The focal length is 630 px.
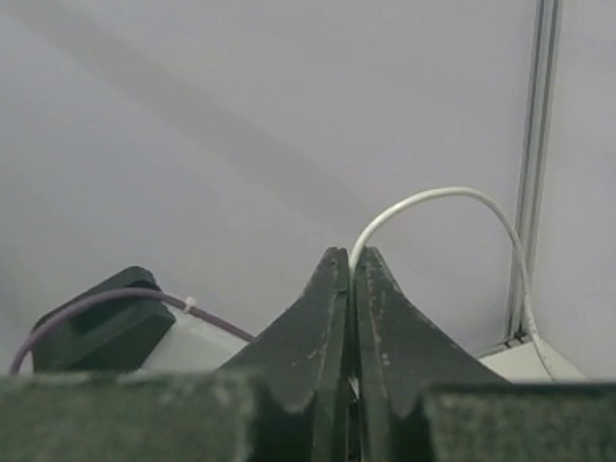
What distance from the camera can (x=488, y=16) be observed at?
903mm

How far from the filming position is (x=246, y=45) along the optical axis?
804 mm

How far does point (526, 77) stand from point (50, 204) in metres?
0.73

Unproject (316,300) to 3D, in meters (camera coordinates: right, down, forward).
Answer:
(0.002, 0.012, 0.108)

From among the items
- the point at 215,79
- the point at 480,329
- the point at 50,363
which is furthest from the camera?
the point at 480,329

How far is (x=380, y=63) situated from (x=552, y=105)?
0.32 meters

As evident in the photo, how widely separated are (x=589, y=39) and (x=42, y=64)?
742 millimetres

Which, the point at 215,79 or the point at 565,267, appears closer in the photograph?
the point at 215,79

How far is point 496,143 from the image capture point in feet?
3.33

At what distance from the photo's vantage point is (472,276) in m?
1.13

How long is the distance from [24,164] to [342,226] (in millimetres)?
453

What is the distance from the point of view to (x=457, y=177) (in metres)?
1.02

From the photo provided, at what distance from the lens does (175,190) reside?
2.833ft

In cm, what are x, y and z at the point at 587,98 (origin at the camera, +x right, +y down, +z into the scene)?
(42.5, -20.1, 90.7)

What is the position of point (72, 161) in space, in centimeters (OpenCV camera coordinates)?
(-29.2, -8.8, 80.1)

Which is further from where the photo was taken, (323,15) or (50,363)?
(323,15)

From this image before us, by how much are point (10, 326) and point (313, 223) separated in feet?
1.43

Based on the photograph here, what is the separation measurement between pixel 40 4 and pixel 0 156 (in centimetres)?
18.8

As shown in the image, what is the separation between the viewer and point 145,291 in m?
0.57

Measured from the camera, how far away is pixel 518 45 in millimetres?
942

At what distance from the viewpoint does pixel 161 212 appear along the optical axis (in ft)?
2.86

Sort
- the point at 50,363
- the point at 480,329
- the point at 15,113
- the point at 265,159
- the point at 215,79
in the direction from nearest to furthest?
the point at 50,363 → the point at 15,113 → the point at 215,79 → the point at 265,159 → the point at 480,329

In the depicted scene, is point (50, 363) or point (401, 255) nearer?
point (50, 363)
